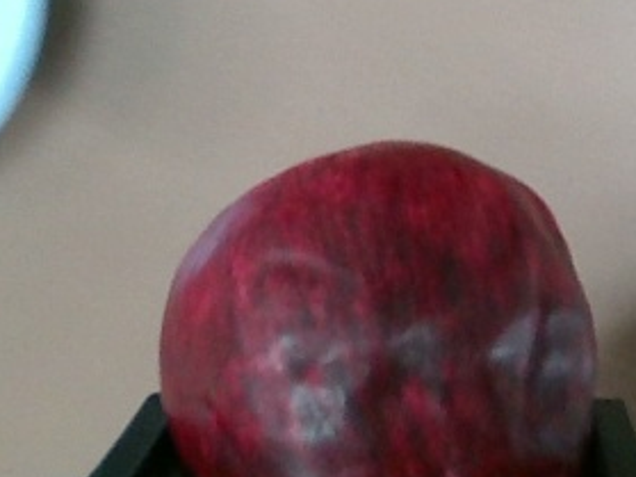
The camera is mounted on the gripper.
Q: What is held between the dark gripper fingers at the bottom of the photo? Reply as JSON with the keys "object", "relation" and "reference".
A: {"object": "dark red apple", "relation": "between", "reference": "dark gripper fingers"}
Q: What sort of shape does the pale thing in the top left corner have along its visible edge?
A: Its visible edge is smoothly curved.
Q: what depth is the dark red apple at pixel column 372, row 386 at
No need to be exact.
A: 117 mm.
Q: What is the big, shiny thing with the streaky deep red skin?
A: It looks like an apple.
